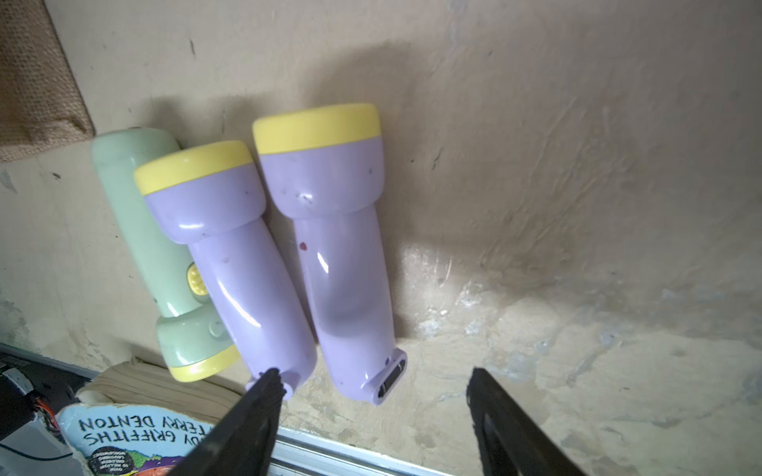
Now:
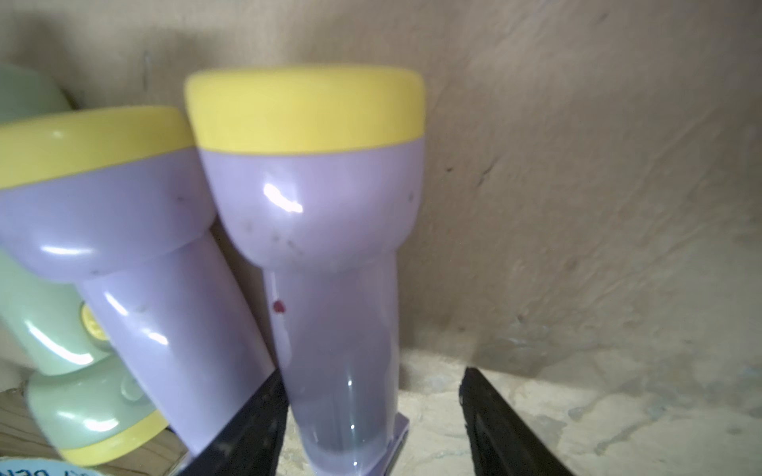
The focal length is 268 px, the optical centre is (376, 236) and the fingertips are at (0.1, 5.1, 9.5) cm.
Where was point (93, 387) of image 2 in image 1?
[192, 326]
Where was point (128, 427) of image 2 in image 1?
[212, 355]
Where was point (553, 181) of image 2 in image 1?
[483, 160]
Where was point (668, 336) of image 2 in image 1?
[596, 269]
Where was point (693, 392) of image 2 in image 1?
[632, 318]
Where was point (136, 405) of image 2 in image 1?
[218, 340]
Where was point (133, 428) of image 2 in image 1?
[216, 357]
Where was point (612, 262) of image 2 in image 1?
[538, 214]
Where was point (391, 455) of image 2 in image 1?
[389, 373]
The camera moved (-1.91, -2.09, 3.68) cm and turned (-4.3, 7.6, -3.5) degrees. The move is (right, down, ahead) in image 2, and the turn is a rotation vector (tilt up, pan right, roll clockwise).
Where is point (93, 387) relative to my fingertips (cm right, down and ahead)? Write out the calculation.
Same point in image 1: (192, 326)
Lens distortion: small
Corrected for the turn = (192, 326) rotated by (4.3, -7.6, 3.5) degrees = (134, 299)
Disparity in y = 299 − 387 = -88 px
Pixels from centre = 299 − 236 = 63 px
Depth = (focal length × move down − pixels from centre × move ahead) ÷ disparity = (268 × (-2.09) − 63 × 3.68) ÷ (-88) = (-560.12 − 231.84) ÷ (-88) = -791.96 ÷ (-88) = 9.0 cm
Right of the camera ≈ -9.6 cm
Down from the camera ≈ 4.8 cm
Offset = (right, down, depth) − fingertips = (-9.6, 4.8, 9.0) − (0.1, 5.1, 9.5) = (-9.7, -0.3, -0.5) cm
Between the fingers? no
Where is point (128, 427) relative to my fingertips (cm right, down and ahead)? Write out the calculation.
Same point in image 1: (212, 355)
Lens distortion: small
Corrected for the turn = (212, 355) rotated by (4.3, -7.6, 3.5) degrees = (158, 330)
Disparity in y = 330 − 427 = -97 px
Pixels from centre = 330 − 236 = 94 px
Depth = (focal length × move down − pixels from centre × move ahead) ÷ disparity = (268 × (-2.09) − 94 × 3.68) ÷ (-97) = (-560.12 − 345.92) ÷ (-97) = -906.04 ÷ (-97) = 9.3 cm
Right of the camera ≈ -8.7 cm
Down from the camera ≈ 6.2 cm
Offset = (right, down, depth) − fingertips = (-8.7, 6.2, 9.3) − (0.1, 5.1, 9.5) = (-8.8, 1.1, -0.2) cm
Between the fingers? no
